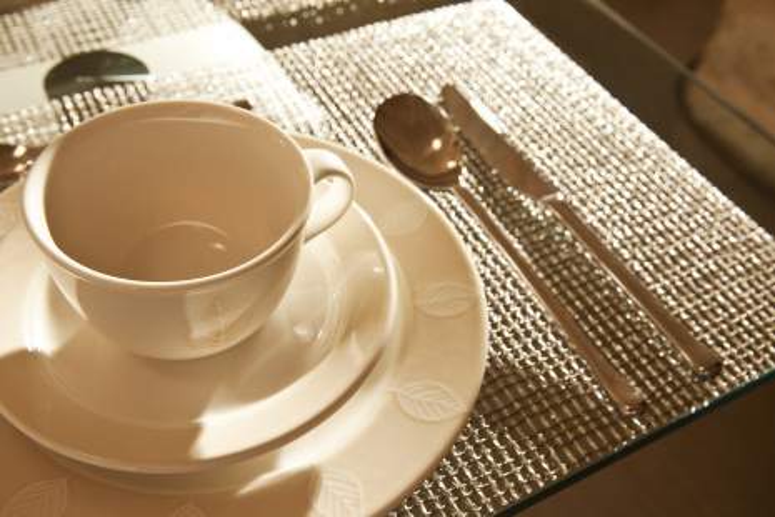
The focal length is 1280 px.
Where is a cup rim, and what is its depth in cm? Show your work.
Position in the image: (129, 284)
Endpoints: (22, 214), (309, 200)
Size in the image = sqrt((309 - 22)^2 + (214 - 200)^2) = 287 px
Real size: about 8.6 cm
Distance from the camera = focal length * real size / size in the image = 1280 * 8.6 / 287 = 38.4 cm
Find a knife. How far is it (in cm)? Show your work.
Position in the image: (565, 212)
Endpoints: (442, 89), (715, 372)
Size in the image = sqrt((715 - 442)^2 + (372 - 89)^2) = 393 px
Real size: about 15.9 cm
Distance from the camera = focal length * real size / size in the image = 1280 * 15.9 / 393 = 51.8 cm
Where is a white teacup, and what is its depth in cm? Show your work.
Position in the image: (180, 222)
Endpoints: (34, 239), (350, 202)
Size in the image = sqrt((350 - 34)^2 + (239 - 202)^2) = 318 px
Real size: about 10.4 cm
Distance from the camera = focal length * real size / size in the image = 1280 * 10.4 / 318 = 41.9 cm
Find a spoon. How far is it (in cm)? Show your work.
Position in the image: (440, 170)
Endpoints: (387, 100), (637, 411)
Size in the image = sqrt((637 - 387)^2 + (411 - 100)^2) = 399 px
Real size: about 16.0 cm
Distance from the camera = focal length * real size / size in the image = 1280 * 16.0 / 399 = 51.3 cm
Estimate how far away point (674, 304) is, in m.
0.482
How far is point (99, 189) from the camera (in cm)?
42.3
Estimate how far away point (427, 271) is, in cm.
43.8
